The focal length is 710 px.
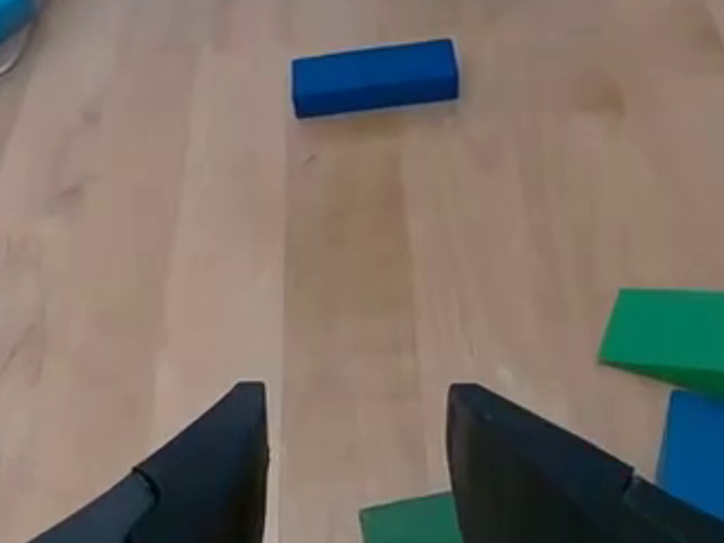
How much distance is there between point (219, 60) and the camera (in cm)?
35.2

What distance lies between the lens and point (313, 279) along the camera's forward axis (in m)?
0.27

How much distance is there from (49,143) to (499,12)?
0.732ft

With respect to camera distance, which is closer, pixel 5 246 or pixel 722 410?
pixel 722 410

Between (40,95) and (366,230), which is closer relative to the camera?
(366,230)

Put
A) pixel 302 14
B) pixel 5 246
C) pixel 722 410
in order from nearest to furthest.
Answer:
pixel 722 410, pixel 5 246, pixel 302 14

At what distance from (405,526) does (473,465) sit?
0.11 metres

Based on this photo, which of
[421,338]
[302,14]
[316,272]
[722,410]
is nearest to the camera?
[722,410]

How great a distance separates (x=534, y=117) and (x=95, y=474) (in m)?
0.22

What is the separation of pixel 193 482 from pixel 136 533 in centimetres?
1.1

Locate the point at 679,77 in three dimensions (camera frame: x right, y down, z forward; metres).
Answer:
(0.129, -0.079, 0.308)

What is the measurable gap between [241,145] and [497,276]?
5.08 inches

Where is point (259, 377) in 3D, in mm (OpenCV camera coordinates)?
(-36, 37, 246)

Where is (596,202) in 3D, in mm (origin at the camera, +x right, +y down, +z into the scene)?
(86, -25, 276)

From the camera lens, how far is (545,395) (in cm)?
23.2

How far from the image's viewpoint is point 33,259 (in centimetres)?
28.9

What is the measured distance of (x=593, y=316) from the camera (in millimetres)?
247

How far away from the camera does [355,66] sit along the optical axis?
0.31 meters

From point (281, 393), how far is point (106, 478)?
0.215 feet

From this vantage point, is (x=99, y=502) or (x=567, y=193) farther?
(x=567, y=193)

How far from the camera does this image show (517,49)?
1.082 ft

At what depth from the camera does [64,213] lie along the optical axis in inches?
11.90

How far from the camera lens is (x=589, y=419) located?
226mm
